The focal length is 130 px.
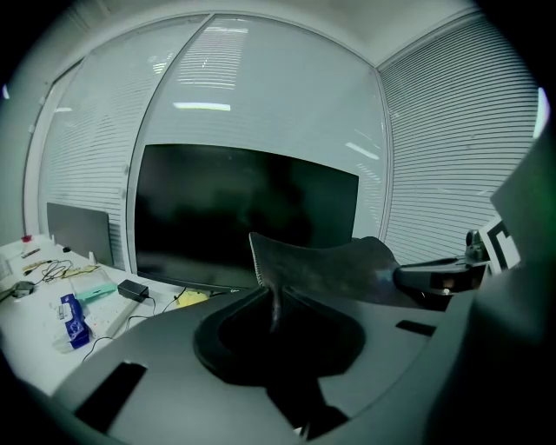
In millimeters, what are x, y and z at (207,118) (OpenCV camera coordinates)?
(-247, -375, 363)

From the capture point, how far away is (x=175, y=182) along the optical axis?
0.815 ft

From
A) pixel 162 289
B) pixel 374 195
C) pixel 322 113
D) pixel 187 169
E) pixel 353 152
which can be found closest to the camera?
pixel 187 169

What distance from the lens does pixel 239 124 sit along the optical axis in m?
0.395

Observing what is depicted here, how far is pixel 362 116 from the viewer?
20.25 inches

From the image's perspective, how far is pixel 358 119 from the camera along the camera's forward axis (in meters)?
0.510

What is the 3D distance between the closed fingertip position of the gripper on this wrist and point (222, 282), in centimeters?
24.8

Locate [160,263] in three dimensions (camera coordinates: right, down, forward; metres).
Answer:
(-0.293, 0.104, 0.258)

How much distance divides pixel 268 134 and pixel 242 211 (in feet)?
1.103

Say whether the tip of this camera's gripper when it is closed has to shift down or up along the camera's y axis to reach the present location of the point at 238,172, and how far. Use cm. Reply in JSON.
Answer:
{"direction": "up", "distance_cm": 16.6}

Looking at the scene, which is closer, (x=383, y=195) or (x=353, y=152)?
(x=353, y=152)

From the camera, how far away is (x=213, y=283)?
0.288m

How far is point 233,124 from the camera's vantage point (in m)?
0.390

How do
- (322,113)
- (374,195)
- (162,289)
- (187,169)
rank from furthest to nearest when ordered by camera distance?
(374,195) → (322,113) → (162,289) → (187,169)

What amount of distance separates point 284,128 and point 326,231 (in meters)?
0.414

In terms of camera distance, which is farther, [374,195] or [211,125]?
[374,195]

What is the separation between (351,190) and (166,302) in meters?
0.649

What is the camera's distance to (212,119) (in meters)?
0.368

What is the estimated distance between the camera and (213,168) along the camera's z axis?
26.2 centimetres

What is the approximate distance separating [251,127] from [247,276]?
49.1 centimetres

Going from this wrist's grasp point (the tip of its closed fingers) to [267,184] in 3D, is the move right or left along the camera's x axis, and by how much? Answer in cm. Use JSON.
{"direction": "left", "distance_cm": 2.8}

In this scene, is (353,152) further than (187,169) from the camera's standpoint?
Yes

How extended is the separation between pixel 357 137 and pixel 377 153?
0.170 meters

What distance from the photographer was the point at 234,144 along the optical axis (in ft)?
1.330

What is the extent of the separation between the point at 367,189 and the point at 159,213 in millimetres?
838

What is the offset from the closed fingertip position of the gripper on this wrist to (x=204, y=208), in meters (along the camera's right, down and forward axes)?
(-0.167, -0.086, 0.159)

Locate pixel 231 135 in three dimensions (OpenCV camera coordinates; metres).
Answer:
(-0.157, -0.310, 0.396)
